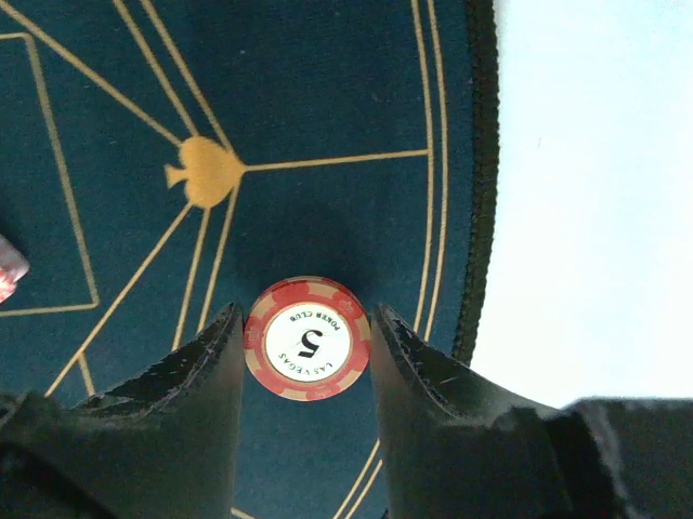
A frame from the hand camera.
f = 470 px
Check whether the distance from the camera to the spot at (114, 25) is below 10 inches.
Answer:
Yes
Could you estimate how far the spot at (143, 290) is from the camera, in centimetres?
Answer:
15.7
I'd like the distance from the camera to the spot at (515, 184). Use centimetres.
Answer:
15.9
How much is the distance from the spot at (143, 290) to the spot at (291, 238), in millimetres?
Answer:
55
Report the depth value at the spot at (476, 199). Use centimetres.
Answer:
15.6
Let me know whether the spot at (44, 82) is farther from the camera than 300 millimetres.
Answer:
No
